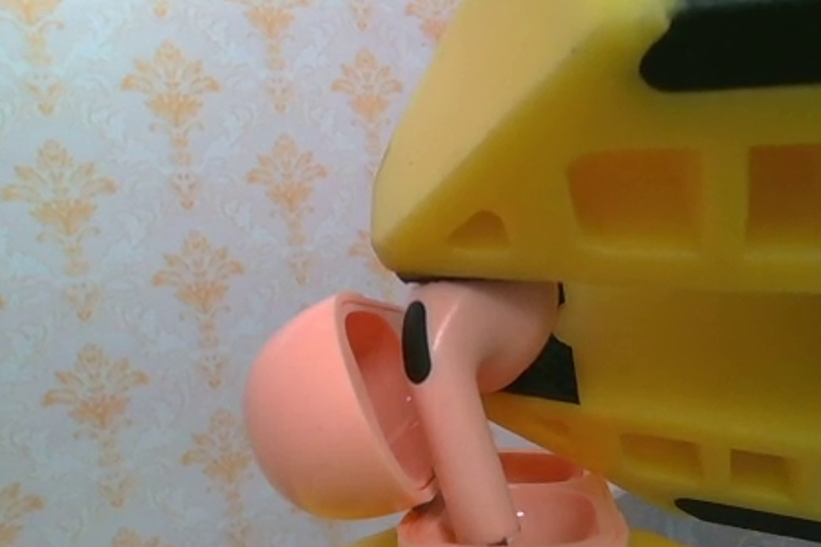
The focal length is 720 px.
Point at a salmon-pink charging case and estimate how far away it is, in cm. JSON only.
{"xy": [331, 422], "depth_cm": 5.7}
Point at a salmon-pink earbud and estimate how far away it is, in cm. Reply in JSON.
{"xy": [473, 335], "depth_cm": 6.7}
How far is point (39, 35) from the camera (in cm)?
41.1
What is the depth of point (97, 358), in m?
0.446
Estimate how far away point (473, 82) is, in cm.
5.8
